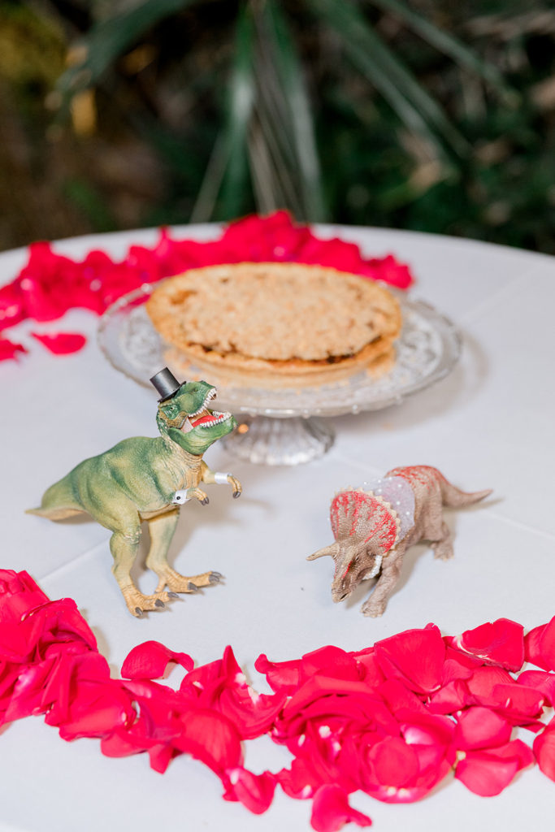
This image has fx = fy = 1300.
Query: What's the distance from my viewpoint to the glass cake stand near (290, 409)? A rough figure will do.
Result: around 4 feet
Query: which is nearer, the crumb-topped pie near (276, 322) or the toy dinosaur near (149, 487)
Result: the toy dinosaur
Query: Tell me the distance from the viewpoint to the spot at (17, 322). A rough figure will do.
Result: around 5 feet
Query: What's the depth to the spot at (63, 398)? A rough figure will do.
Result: around 4 feet
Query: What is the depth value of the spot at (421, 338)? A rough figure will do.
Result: around 4 feet
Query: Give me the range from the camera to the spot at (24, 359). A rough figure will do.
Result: around 4 feet
